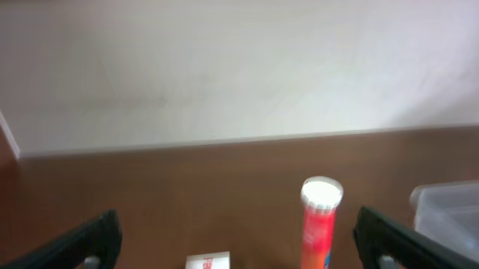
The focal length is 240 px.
**Question:** What's the sideways correction so the jaws line up with the white cap? Report lengths in centimeters. No need to be exact. Positive means right.
**Answer:** 7

